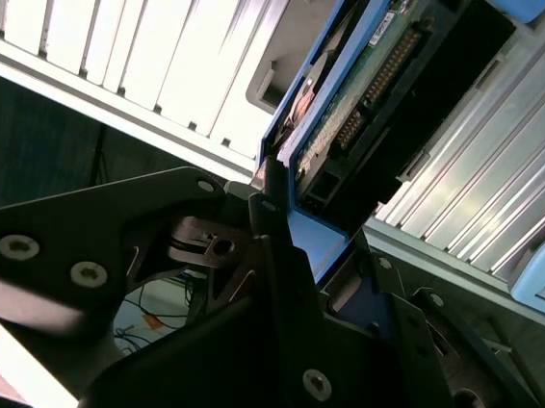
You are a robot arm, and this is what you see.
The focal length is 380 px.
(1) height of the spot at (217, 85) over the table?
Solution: Roughly 0.000 metres.
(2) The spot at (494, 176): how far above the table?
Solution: Roughly 0.000 metres.
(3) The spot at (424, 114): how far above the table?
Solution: Roughly 0.288 metres.
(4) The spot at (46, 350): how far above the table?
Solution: Roughly 0.363 metres.
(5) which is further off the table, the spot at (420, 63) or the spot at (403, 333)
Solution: The spot at (403, 333).
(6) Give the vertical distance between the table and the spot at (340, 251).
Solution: Roughly 0.295 metres.
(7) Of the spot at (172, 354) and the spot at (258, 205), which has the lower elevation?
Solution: The spot at (258, 205).
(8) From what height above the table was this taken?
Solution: Roughly 0.408 metres.
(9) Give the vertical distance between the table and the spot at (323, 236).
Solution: Roughly 0.294 metres.
